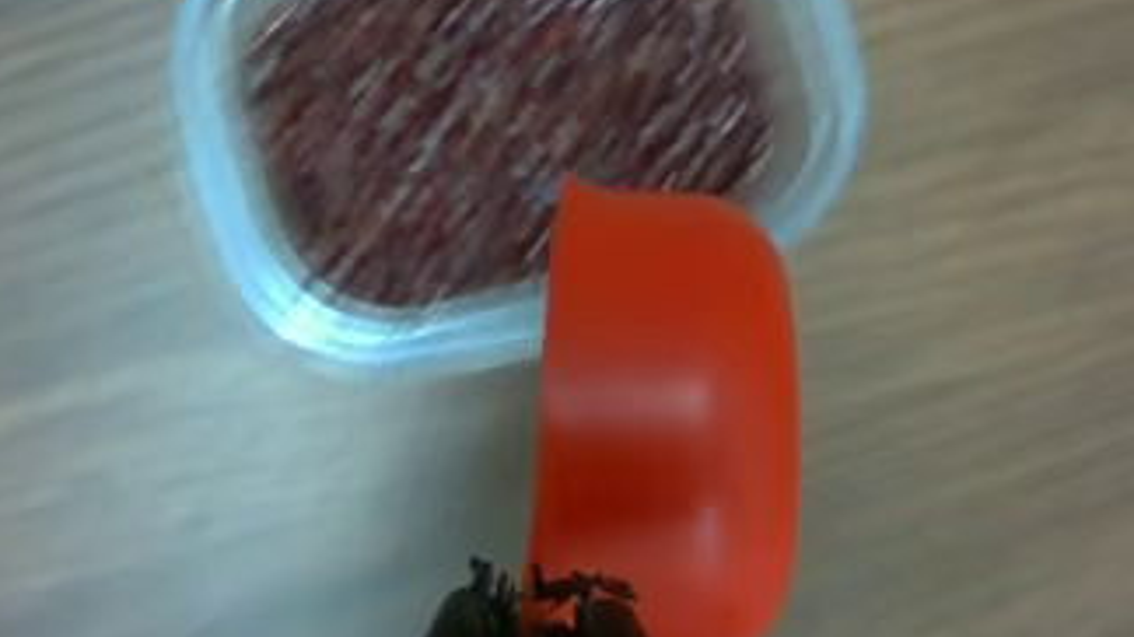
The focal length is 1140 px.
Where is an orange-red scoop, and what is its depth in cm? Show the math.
Location: (673, 404)
Opposite edges: (543, 418), (794, 433)
Span in pixels = √((794 - 543)² + (433 - 418)²) = 251 px
Real span ≈ 2.9 cm
Distance = focal length · real span / span in pixels = 1140 · 2.9 / 251 = 13.2 cm
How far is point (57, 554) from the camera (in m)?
0.316
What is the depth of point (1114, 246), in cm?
36.3
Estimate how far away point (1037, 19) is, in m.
0.366
